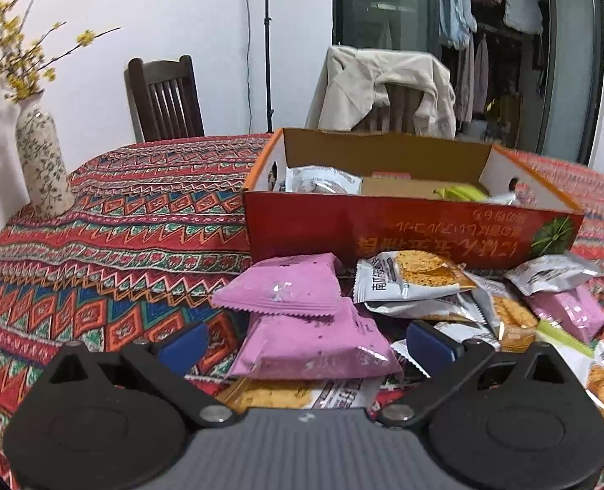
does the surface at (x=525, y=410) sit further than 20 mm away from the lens yes
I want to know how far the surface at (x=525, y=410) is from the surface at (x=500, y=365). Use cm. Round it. 3 cm
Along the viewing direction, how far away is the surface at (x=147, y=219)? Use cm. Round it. 34 cm
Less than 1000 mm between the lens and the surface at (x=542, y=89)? no
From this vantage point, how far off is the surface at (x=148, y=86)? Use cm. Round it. 73 cm
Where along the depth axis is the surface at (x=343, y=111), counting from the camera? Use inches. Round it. 42 in
